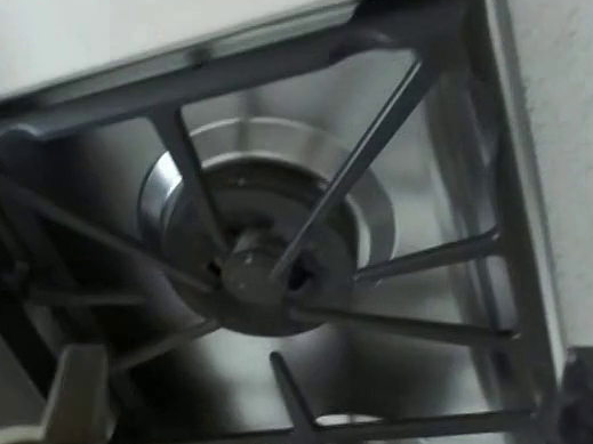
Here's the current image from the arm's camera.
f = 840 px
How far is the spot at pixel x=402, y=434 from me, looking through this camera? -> around 55.0cm
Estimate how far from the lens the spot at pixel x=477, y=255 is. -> around 46.1cm
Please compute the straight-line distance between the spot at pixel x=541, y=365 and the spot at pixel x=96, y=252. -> around 26.7cm
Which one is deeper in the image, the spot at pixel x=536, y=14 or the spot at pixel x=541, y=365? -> the spot at pixel x=541, y=365
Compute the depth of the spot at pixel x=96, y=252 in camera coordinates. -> around 49.6cm
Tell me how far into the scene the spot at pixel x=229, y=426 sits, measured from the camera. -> around 59.1cm
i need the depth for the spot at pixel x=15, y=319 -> around 47.4cm
